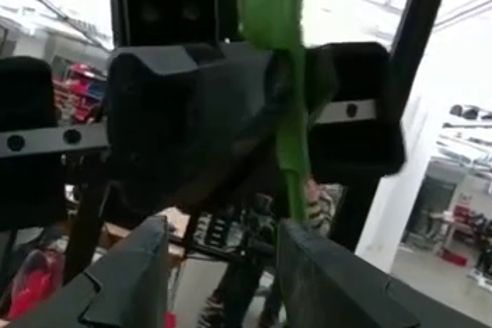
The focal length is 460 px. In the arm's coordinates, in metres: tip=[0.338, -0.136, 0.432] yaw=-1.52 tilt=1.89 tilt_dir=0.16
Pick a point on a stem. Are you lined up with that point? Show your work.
Stem: at (276, 34)
Spot straight below the gripper: (229, 242)
Error right in the picture ≈ -0.006 m (measured parallel to the ground, though from here the point appears right of the landing spot)
Error up in the picture ≈ 0.005 m
Picture right, in the arm's axes = (cos(yaw), sin(yaw)) = (cos(-1.52), sin(-1.52)) = (0.051, -0.999)
Picture up, in the arm's axes = (-sin(yaw), cos(yaw)) = (0.999, 0.051)
Move = error right * picture right + error up * picture up = -0.006 * (0.051, -0.999) + 0.005 * (0.999, 0.051) = (0.005, 0.006) m
New position = tip + move = (0.338, -0.136) + (0.005, 0.006) = (0.343, -0.130) m
Distance to move = sqrt(0.005^2 + 0.006^2) = 0.008 m
Lined up (within 0.02 m)? 0.008 < 0.02, so yes
